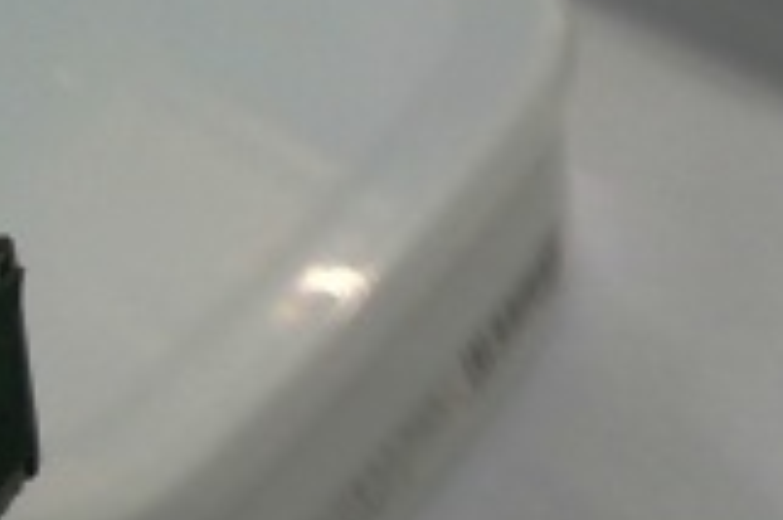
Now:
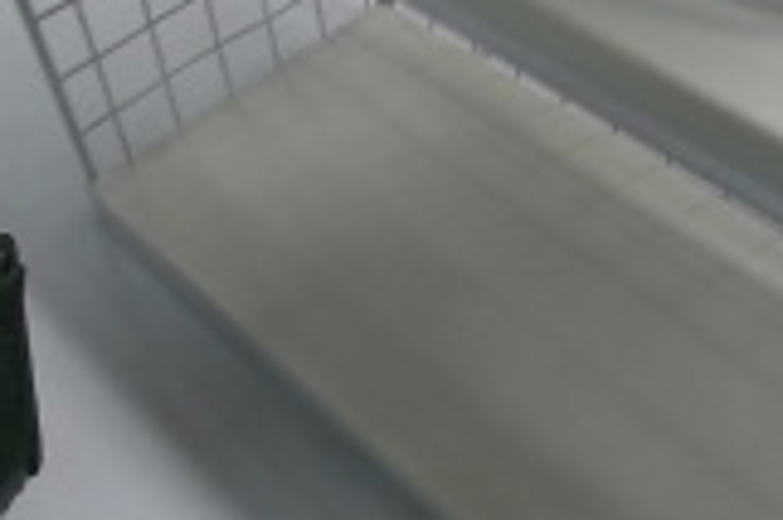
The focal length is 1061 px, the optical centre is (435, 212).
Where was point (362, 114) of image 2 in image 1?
out of view
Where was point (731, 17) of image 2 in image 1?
out of view
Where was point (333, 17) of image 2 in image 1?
out of view
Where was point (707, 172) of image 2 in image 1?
out of view
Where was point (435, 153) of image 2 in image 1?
out of view
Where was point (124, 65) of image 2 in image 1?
out of view
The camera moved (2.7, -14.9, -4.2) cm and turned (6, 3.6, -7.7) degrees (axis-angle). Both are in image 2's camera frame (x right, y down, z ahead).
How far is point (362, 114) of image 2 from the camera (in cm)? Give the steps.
Same point in image 1: out of view, so can't triangulate
Depth ≈ 41.6 cm
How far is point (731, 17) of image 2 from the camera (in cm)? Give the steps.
Same point in image 1: out of view, so can't triangulate
Depth ≈ 14.7 cm
